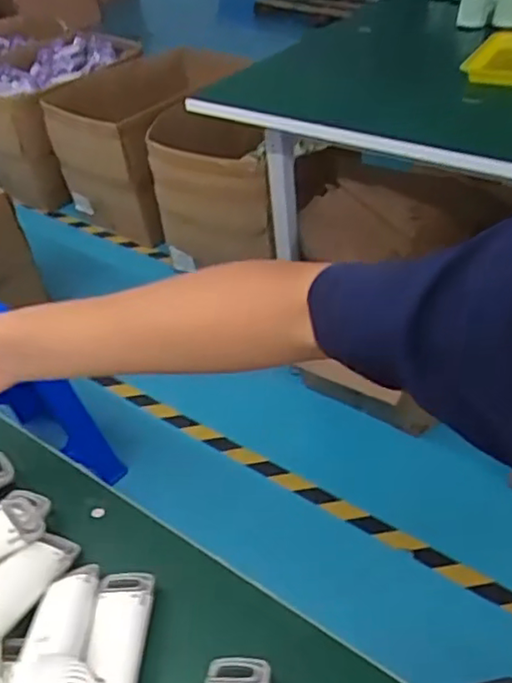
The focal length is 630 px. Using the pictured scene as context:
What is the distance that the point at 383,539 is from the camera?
1.25 meters

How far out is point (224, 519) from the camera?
4.307 feet

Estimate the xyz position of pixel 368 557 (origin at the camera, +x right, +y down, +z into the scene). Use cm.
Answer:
(22.4, 43.3, 121.6)

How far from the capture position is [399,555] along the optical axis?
4.003ft

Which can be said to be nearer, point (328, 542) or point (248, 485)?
point (328, 542)

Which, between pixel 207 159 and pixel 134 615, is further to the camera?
pixel 207 159

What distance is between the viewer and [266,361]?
1.642ft

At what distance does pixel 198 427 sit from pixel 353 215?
2.193ft

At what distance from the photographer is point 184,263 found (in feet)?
6.52

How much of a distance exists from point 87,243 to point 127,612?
6.379ft

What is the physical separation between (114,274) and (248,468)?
1018 millimetres

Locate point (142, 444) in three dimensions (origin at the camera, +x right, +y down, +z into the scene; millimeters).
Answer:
(-257, 237, 1431)

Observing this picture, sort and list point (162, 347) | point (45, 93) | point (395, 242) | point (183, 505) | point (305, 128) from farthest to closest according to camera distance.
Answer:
point (45, 93), point (183, 505), point (395, 242), point (305, 128), point (162, 347)

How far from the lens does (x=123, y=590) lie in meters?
0.46

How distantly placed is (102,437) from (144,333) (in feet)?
3.14

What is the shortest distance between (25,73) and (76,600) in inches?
89.63

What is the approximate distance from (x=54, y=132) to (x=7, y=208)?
0.46 m

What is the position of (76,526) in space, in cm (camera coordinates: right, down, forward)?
(-14.8, 15.4, 52.1)

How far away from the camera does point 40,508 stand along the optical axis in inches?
20.01

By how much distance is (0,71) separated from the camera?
2325 mm

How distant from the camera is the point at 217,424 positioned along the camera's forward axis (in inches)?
59.57

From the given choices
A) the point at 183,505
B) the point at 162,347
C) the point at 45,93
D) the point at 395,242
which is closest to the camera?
the point at 162,347

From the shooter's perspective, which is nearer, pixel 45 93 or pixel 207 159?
pixel 207 159
